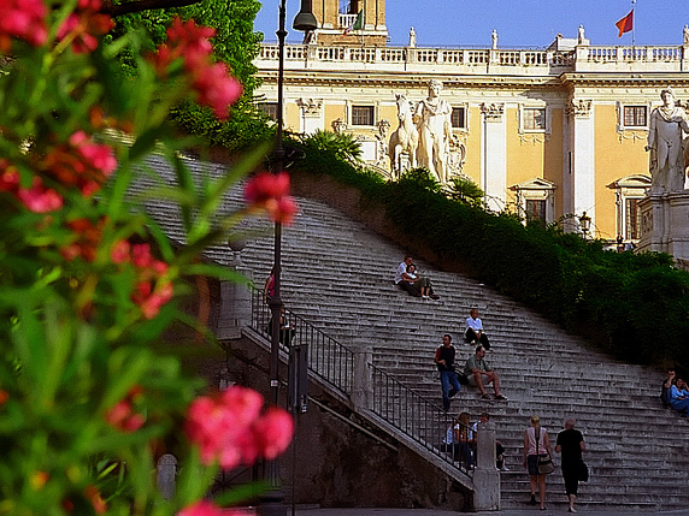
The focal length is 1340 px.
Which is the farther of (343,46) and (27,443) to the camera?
(343,46)

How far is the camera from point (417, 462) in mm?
19226

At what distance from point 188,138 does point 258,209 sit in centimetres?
28

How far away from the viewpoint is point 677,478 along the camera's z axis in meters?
21.4

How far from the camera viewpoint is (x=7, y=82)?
316cm

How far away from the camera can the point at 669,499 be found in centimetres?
2051

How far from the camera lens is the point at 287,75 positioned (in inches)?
2740

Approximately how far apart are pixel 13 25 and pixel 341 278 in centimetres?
2647

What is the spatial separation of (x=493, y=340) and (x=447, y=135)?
1826cm

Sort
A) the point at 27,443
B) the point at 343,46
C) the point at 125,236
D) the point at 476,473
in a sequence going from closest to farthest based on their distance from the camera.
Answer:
the point at 27,443
the point at 125,236
the point at 476,473
the point at 343,46

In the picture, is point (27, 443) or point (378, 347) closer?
point (27, 443)

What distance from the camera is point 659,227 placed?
3821cm

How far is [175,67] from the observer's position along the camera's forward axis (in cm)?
325

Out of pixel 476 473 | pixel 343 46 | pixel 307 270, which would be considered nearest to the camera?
pixel 476 473

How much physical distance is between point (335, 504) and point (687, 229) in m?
20.6

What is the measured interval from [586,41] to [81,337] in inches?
2819

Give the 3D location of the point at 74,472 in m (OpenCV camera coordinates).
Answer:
(-0.52, 0.42, 2.60)

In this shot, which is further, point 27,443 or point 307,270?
point 307,270

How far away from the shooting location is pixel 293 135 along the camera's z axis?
4589 cm

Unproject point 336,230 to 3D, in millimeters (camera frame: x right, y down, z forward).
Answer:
(-205, -727, 35065)

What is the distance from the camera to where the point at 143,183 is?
30882 millimetres

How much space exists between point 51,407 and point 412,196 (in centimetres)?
3408

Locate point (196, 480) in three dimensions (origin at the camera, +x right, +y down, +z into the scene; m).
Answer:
(-0.28, 0.43, 2.58)
